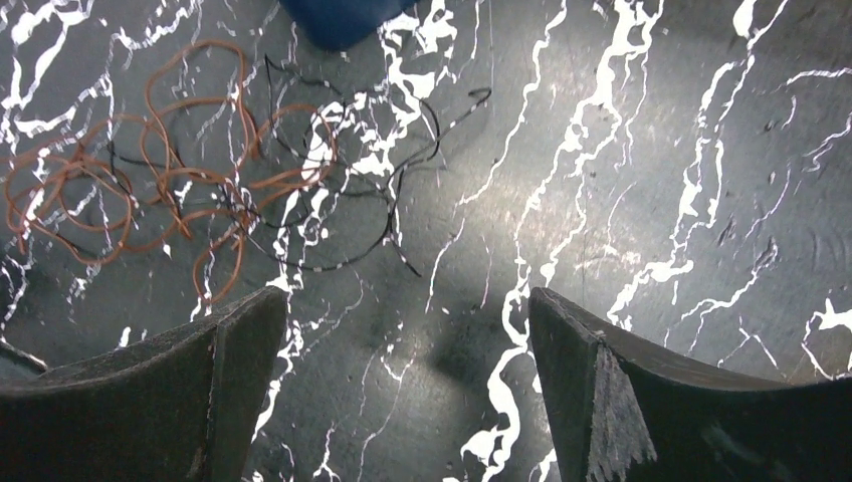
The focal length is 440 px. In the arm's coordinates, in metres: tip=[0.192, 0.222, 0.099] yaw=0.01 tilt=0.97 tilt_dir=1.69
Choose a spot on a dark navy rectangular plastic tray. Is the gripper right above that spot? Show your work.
Dark navy rectangular plastic tray: at (336, 22)
Where the gripper would land: (437, 292)
Offset right in the picture ≈ -0.048 m
Offset up in the picture ≈ 0.141 m
Picture right, in the arm's axes = (cos(yaw), sin(yaw)) = (cos(0.01), sin(0.01)) = (1.000, 0.010)
Picture up, in the arm's axes = (-sin(yaw), cos(yaw)) = (-0.010, 1.000)
Move = offset right × picture right + offset up × picture up = -0.048 × (1.000, 0.010) + 0.141 × (-0.010, 1.000) = (-0.049, 0.141) m
Target = tip + move = (0.192, 0.222) + (-0.049, 0.141) = (0.143, 0.363) m
Distance to move = √((-0.049)² + 0.141²) = 0.149 m
Lined up (within 0.02 m)? 0.149 ≥ 0.02, so no
